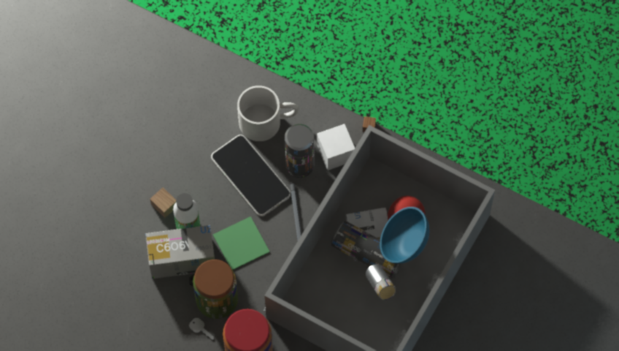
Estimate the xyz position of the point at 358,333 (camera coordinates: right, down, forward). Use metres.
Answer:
(0.089, 0.285, 3.701)

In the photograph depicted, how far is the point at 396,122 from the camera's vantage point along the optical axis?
15.858ft

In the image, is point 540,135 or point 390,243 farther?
point 540,135

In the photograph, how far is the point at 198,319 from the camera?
3712mm

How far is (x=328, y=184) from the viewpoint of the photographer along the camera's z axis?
3819mm

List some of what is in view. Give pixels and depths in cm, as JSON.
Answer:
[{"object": "block", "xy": [335, 146], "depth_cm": 378.9}, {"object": "pencil", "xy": [295, 210], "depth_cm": 379.0}]

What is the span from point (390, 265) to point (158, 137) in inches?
20.59

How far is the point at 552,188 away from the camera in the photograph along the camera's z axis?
187.62 inches

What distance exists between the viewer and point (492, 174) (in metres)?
4.780

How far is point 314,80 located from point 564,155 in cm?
61.8

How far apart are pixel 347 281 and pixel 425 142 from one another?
1.125 meters

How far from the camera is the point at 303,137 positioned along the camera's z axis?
3.710 metres

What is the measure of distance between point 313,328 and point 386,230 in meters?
0.229

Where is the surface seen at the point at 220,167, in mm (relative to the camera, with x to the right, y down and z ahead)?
(-166, -14, 3824)

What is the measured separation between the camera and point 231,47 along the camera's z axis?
491.3 cm

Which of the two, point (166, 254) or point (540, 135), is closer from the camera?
point (166, 254)

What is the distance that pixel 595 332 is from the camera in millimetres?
3703
